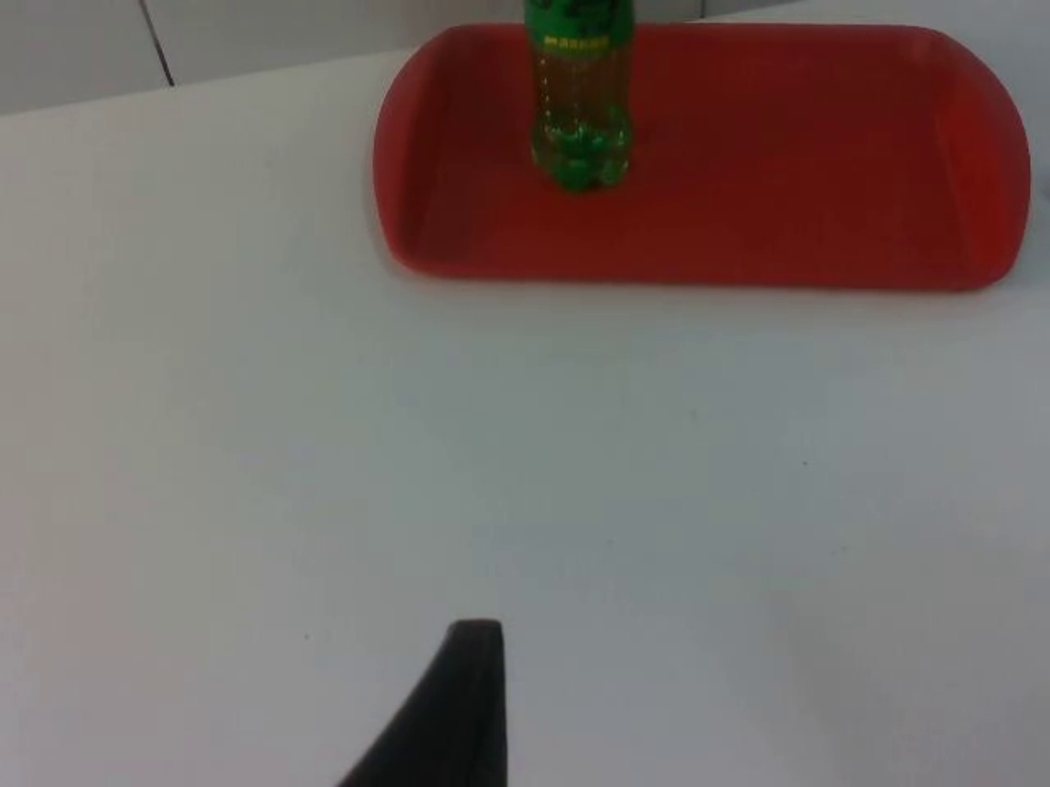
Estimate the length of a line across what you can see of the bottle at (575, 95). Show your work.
Actual size ≈ 5.2 cm
Opposite edges: (537, 95), (627, 95)
Size in pixels = 627 - 537 = 90 px
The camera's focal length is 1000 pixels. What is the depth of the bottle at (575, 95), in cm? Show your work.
Depth = focal length * actual size / size in pixels = 1000 * 5.2 / 90 = 57.8 cm
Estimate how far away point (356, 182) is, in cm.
63.9
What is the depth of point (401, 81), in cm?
65.4
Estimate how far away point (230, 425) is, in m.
0.52
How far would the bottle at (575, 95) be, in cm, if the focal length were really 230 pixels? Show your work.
Depth = focal length * actual size / size in pixels = 230 * 5.2 / 90 = 13.3 cm
